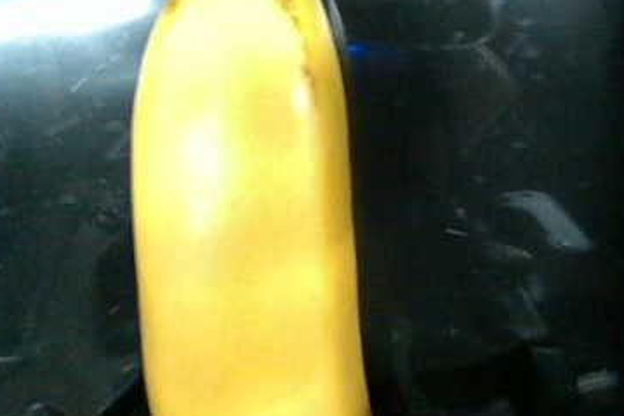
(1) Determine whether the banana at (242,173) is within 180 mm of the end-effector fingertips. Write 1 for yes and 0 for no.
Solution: 1
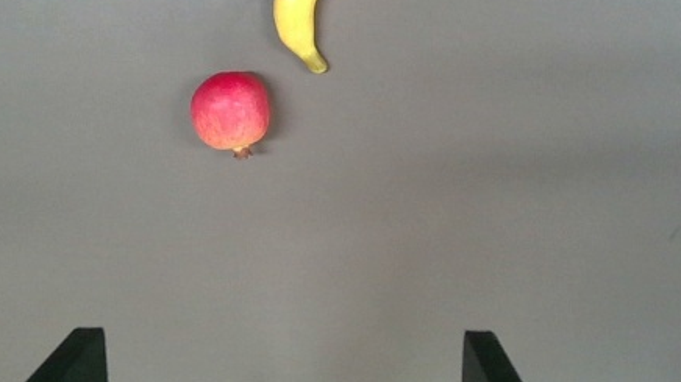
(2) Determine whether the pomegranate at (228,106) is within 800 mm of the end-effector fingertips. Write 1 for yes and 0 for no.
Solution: 1
